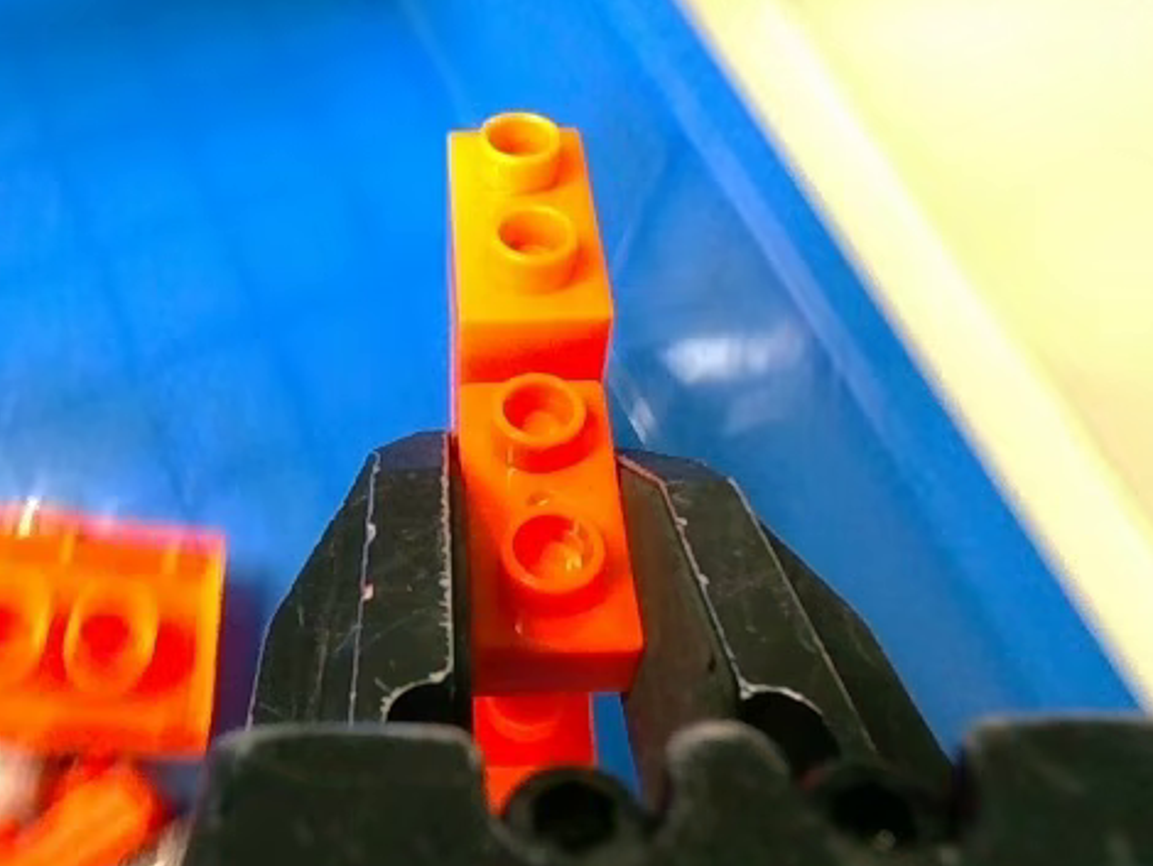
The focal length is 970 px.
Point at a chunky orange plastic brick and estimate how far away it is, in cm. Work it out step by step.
Position in the image: (533, 298)
Opposite edges: (451, 249), (598, 245)
Size in pixels = sqrt((598 - 451)^2 + (249 - 245)^2) = 147 px
True size ≈ 1.7 cm
Depth = focal length * true size / size in pixels = 970 * 1.7 / 147 = 11.2 cm
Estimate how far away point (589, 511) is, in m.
0.096
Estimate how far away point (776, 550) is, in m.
0.079
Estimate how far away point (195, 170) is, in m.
0.197
